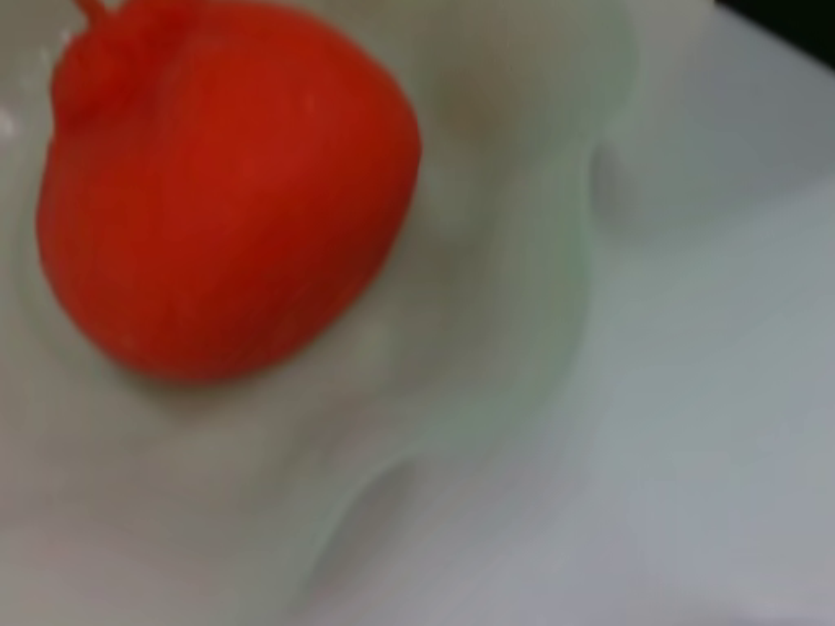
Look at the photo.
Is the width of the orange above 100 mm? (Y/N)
N

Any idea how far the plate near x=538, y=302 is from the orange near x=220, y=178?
91 mm

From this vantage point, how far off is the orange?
199 mm

